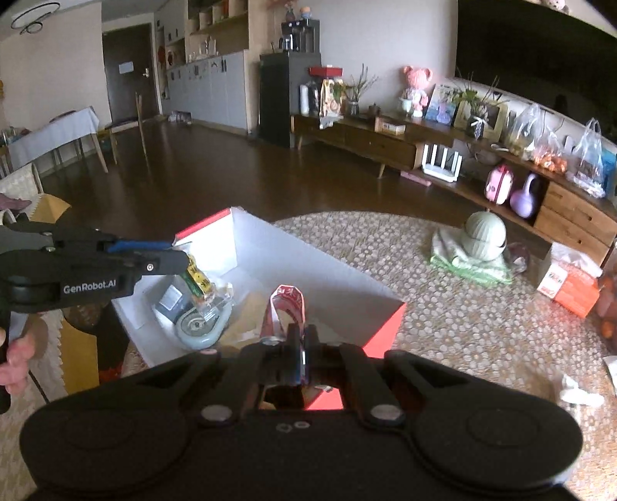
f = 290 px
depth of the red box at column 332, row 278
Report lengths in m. ~0.32 metres
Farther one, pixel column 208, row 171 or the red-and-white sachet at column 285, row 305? Pixel column 208, row 171
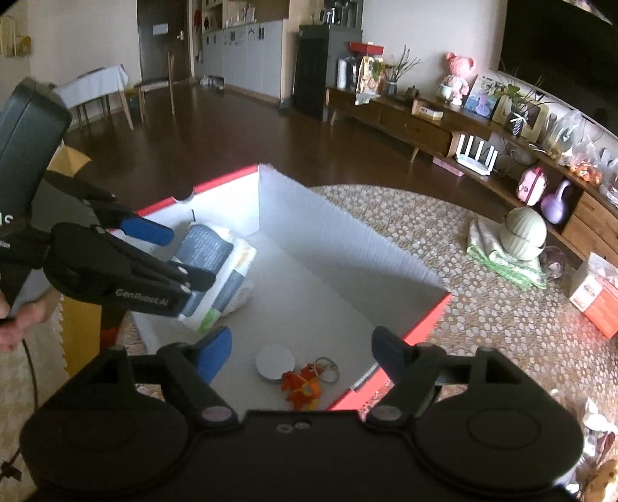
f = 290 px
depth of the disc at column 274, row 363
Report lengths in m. ~0.27 metres
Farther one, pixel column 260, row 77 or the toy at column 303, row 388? Pixel column 260, row 77
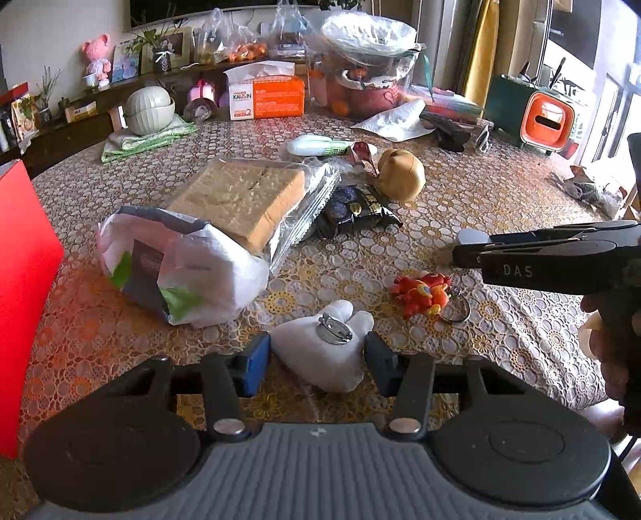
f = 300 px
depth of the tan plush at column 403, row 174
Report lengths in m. ~0.26 metres
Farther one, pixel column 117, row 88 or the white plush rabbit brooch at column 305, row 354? Pixel column 117, row 88
